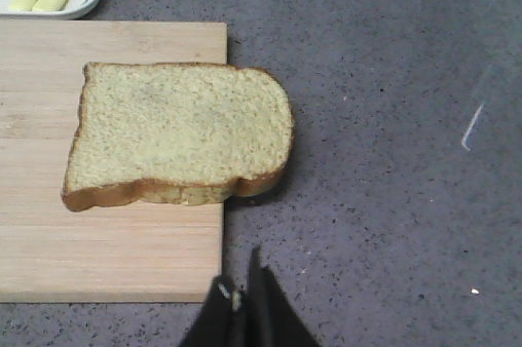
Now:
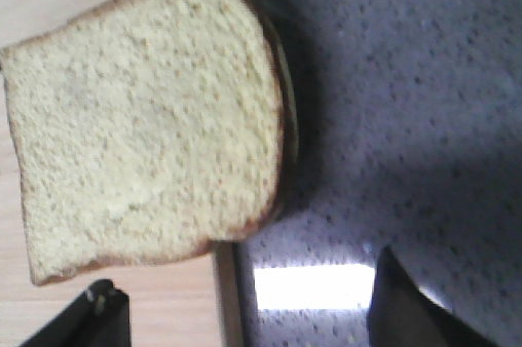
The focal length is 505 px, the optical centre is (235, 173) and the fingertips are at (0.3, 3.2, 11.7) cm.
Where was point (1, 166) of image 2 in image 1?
[31, 133]
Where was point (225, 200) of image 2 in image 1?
[253, 161]
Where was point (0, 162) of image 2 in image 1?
[31, 131]
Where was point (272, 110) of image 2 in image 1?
[289, 127]
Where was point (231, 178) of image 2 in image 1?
[259, 151]
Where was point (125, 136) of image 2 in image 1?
[186, 120]
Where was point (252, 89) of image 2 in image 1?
[277, 117]
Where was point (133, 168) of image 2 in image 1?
[187, 136]
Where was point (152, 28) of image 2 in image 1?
[219, 79]
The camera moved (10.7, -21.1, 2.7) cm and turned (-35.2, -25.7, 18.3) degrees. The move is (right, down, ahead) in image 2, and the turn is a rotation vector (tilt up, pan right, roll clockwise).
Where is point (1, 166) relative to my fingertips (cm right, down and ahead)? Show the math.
In image 1: (31, 133)
Lens distortion: small
Without the rotation = (31, 133) rotated by (35.2, 25.7, -18.3) degrees = (194, -176)
Shift in y = -176 - 166 = -342 px
Pixels from centre = -176 - 173 = -349 px
Depth = (focal length * move down - pixels from centre * move ahead) / shift = (505 * (-21.1) - (-349) * 2.7) / (-342) = (-10655.5 - (-942.3)) / (-342) = -9713.2 / (-342) = 28.4 cm
Right of the camera = (x - centre x) * depth / focal length = (1 - 235) * 28.4 / 505 = -13.2 cm
Down from the camera = (y - centre y) * depth / focal length = (166 - 173) * 28.4 / 505 = -0.4 cm
From the fingertips = (right, down, depth) - fingertips = (-13.2, -0.4, 28.4) - (0.3, 3.2, 11.7) = (-13.5, -3.6, 16.7) cm
Between the fingers? no
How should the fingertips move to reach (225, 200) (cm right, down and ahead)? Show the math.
In image 1: (253, 161)
Lens distortion: small
Without the rotation = (253, 161) rotated by (35.2, 25.7, -18.3) degrees = (472, -289)
Shift in y = -289 - 200 = -489 px
Pixels from centre = -289 - 173 = -462 px
Depth = (focal length * move down - pixels from centre * move ahead) / shift = (505 * (-21.1) - (-462) * 2.7) / (-489) = (-10655.5 - (-1247.4)) / (-489) = -9408.1 / (-489) = 19.2 cm
Right of the camera = (x - centre x) * depth / focal length = (225 - 235) * 19.2 / 505 = -0.4 cm
Down from the camera = (y - centre y) * depth / focal length = (200 - 173) * 19.2 / 505 = 1.0 cm
From the fingertips = (right, down, depth) - fingertips = (-0.4, 1.0, 19.2) - (0.3, 3.2, 11.7) = (-0.7, -2.2, 7.5) cm
Between the fingers? no
